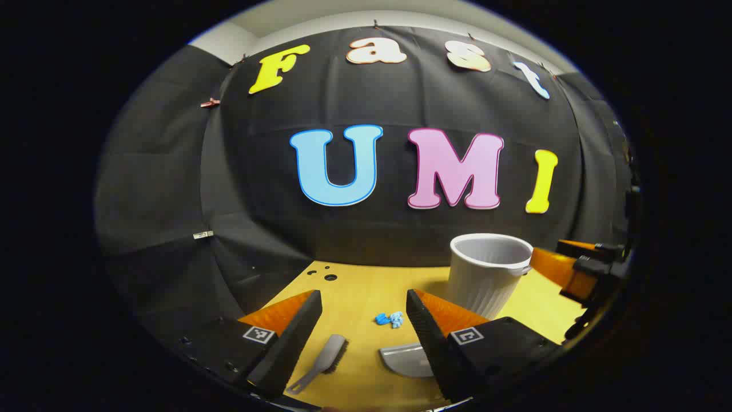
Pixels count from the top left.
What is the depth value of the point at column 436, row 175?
Somewhere near 606 mm.
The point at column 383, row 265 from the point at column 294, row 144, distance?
About 684 mm, straight-line.
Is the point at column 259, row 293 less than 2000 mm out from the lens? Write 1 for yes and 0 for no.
1
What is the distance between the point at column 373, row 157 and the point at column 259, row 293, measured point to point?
It's about 875 mm.
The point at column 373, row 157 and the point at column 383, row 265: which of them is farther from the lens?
The point at column 383, row 265.
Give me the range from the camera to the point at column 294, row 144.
I'd estimate 632 mm.
